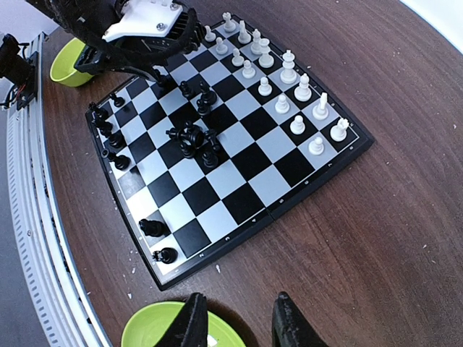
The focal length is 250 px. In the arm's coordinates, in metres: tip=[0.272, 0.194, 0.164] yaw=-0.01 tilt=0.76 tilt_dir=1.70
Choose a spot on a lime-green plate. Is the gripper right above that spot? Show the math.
Lime-green plate: pixel (148, 324)
Where the gripper would land: (259, 274)
Gap right in the image: about -0.123 m
Gap up in the image: about -0.063 m
Image right, in the arm's axes = (cos(yaw), sin(yaw)) = (cos(-0.01), sin(-0.01)) = (1.000, -0.010)
Image up, in the arm's axes = (-sin(yaw), cos(yaw)) = (0.010, 1.000)
Move = gap right * image right + gap up * image up = -0.123 * (1.000, -0.010) + (-0.063) * (0.010, 1.000) = (-0.124, -0.062) m
New position = tip + move = (0.272, 0.194) + (-0.124, -0.062) = (0.148, 0.132) m
Distance to move = sqrt((-0.124)^2 + (-0.062)^2) = 0.139 m
Lined up (within 0.02 m)? 0.139 >= 0.02, so no
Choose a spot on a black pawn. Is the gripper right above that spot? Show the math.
Black pawn: pixel (153, 228)
Where the gripper would land: (259, 274)
Gap right in the image: about -0.103 m
Gap up in the image: about 0.047 m
Image right, in the arm's axes = (cos(yaw), sin(yaw)) = (cos(-0.01), sin(-0.01)) = (1.000, -0.010)
Image up, in the arm's axes = (-sin(yaw), cos(yaw)) = (0.010, 1.000)
Move = gap right * image right + gap up * image up = -0.103 * (1.000, -0.010) + 0.047 * (0.010, 1.000) = (-0.103, 0.048) m
New position = tip + move = (0.272, 0.194) + (-0.103, 0.048) = (0.169, 0.242) m
Distance to move = sqrt((-0.103)^2 + 0.048^2) = 0.114 m
Lined up (within 0.02 m)? 0.114 >= 0.02, so no
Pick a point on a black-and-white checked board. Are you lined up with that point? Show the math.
Black-and-white checked board: pixel (211, 210)
Where the gripper would land: (259, 274)
Gap right in the image: about -0.045 m
Gap up in the image: about 0.067 m
Image right, in the arm's axes = (cos(yaw), sin(yaw)) = (cos(-0.01), sin(-0.01)) = (1.000, -0.010)
Image up, in the arm's axes = (-sin(yaw), cos(yaw)) = (0.010, 1.000)
Move = gap right * image right + gap up * image up = -0.045 * (1.000, -0.010) + 0.067 * (0.010, 1.000) = (-0.044, 0.067) m
New position = tip + move = (0.272, 0.194) + (-0.044, 0.067) = (0.228, 0.261) m
Distance to move = sqrt((-0.044)^2 + 0.067^2) = 0.080 m
Lined up (within 0.02 m)? 0.080 >= 0.02, so no
